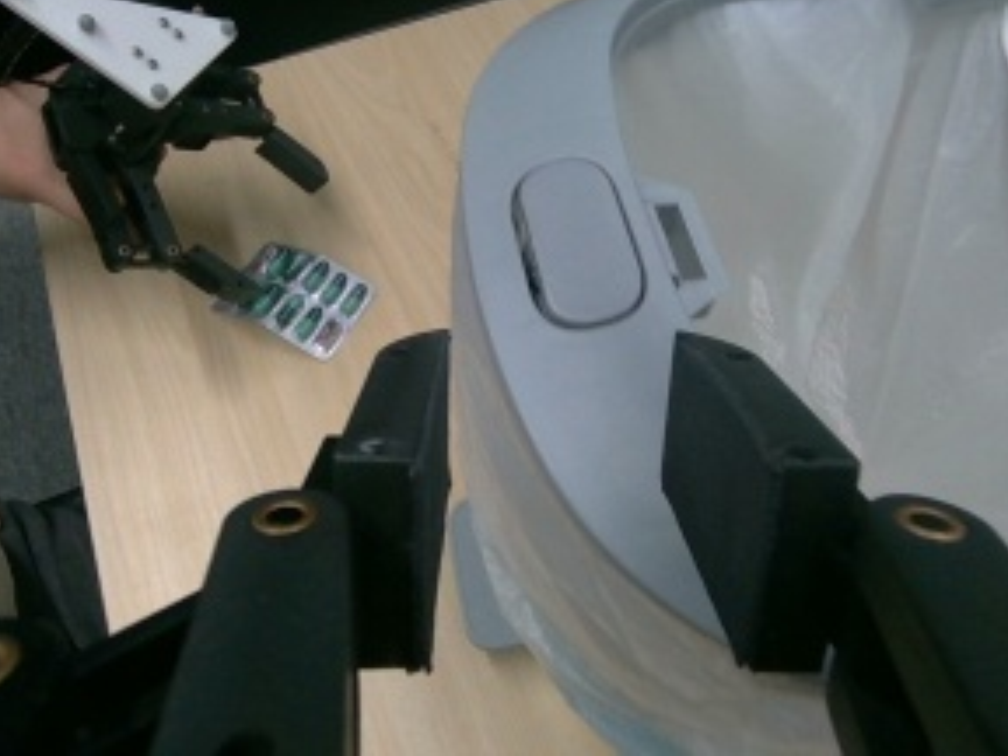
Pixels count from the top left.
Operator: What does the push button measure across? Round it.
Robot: approximately 0.02 meters
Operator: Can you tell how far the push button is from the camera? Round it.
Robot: approximately 0.15 meters
